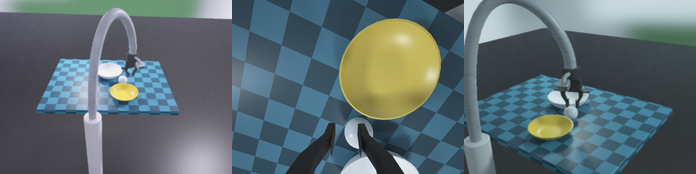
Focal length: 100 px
[request] The ball at (353, 130) is how far from the camera? No need to be exact. Don't use digits.
[reply] Eighteen centimetres.
[request] How far are the bowl at (390, 69) and point (364, 157) from each other? No need to be exact. Don't use digits.
[reply] Eighteen centimetres.
[request] what is distance between the ball at (353, 130) and point (235, 134)
No need to be exact. Don't use digits.
[reply] Twenty-eight centimetres.
[request] How far from the camera would you say point (279, 16) is? No need to be exact. Don't use digits.
[reply] Seventeen centimetres.
